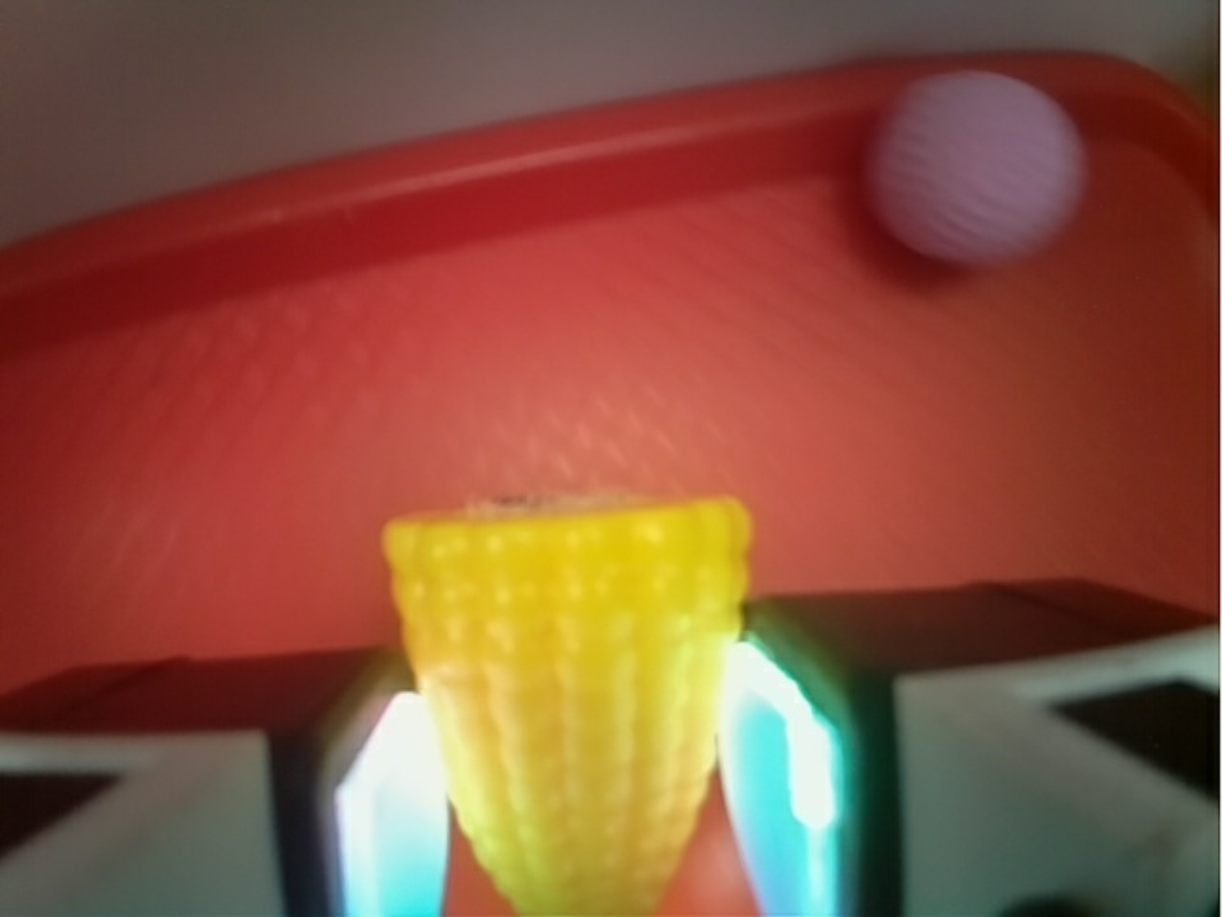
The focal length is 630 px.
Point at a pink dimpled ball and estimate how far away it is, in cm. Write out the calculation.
Pixel: (972, 167)
Edge pixels: (869, 168), (1083, 168)
Apparent size = 1083 − 869 = 214 px
Physical size ≈ 4.4 cm
Distance = focal length × physical size ÷ apparent size = 630 × 4.4 ÷ 214 = 13.0 cm
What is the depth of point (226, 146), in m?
0.12
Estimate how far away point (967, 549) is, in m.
0.15
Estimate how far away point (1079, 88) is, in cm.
15.0
